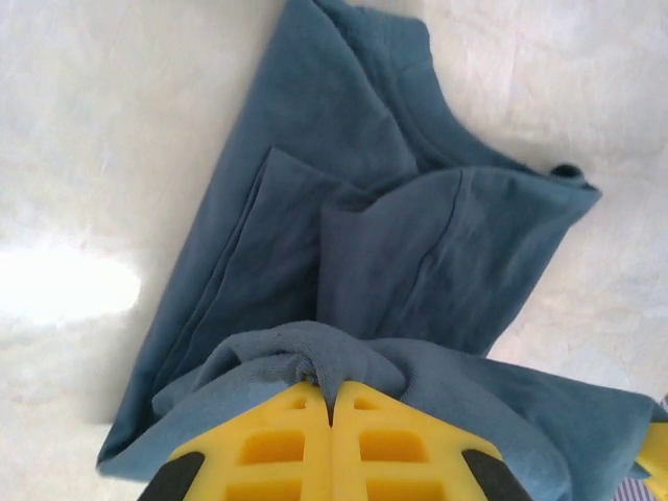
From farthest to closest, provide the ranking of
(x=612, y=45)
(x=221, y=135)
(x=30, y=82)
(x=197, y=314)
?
(x=612, y=45)
(x=197, y=314)
(x=221, y=135)
(x=30, y=82)

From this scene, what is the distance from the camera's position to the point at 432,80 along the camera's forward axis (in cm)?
19.7

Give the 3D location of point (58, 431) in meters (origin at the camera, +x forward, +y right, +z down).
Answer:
(0.207, -0.137, 0.092)

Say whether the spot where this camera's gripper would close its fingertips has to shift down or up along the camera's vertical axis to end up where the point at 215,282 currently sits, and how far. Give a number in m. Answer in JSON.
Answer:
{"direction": "up", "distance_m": 0.020}

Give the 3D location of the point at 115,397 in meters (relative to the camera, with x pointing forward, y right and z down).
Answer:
(0.210, -0.110, 0.075)

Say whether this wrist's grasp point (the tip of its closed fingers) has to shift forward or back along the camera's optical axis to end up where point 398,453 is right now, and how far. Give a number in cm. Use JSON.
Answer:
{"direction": "back", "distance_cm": 2.1}

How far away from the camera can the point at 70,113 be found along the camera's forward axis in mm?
150

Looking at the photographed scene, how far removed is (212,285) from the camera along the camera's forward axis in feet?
0.654

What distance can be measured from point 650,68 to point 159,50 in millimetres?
283

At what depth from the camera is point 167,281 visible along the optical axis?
19.3cm

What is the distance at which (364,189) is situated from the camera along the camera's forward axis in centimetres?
20.8

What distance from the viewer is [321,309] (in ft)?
0.733

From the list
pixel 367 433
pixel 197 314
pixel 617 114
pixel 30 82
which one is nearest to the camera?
pixel 367 433

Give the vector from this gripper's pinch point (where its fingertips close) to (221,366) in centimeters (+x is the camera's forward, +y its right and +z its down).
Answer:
(3.0, -3.3, -0.1)

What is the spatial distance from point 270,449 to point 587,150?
0.278 meters

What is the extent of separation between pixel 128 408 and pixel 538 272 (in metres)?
0.265

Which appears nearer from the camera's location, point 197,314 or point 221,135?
point 221,135

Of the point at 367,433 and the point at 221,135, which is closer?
the point at 367,433

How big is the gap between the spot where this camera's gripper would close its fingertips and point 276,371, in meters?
0.016

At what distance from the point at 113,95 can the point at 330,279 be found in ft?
0.420

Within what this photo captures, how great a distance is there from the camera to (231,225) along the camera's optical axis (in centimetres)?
19.1

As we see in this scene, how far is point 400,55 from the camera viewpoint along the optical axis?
0.607ft

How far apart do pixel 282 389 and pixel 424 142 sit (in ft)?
0.512

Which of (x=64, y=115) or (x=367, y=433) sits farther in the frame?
(x=64, y=115)

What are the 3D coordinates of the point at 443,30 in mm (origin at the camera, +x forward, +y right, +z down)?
(190, 54, -103)

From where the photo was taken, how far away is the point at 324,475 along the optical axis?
0.057 m

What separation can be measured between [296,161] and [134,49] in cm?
7.7
